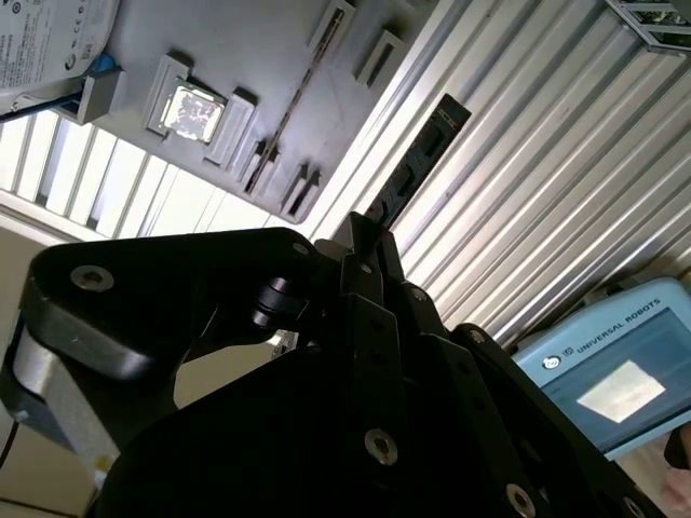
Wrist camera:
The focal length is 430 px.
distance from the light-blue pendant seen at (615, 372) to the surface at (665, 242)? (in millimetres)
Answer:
129 millimetres.
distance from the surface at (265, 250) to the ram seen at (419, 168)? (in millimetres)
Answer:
65 millimetres.
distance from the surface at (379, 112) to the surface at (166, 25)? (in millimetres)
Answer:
150 millimetres.
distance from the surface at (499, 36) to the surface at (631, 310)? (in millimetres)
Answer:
253 millimetres.
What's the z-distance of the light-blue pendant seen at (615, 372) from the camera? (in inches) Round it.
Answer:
16 inches.
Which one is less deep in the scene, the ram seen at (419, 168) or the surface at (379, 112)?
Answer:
The ram seen at (419, 168).
